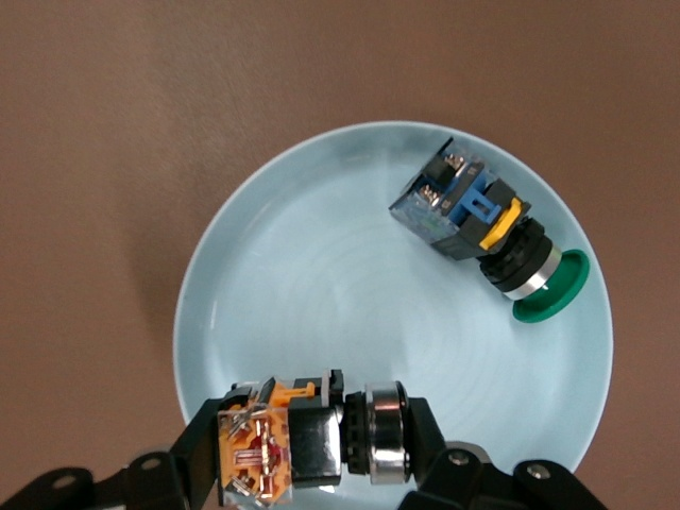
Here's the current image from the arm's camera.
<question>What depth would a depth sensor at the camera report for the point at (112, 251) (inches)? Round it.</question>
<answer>7 in</answer>
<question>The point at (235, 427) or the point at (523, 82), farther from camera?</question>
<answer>the point at (523, 82)</answer>
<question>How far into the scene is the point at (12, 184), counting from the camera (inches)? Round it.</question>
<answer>7 in</answer>
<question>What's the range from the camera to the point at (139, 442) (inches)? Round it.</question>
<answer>7 in</answer>
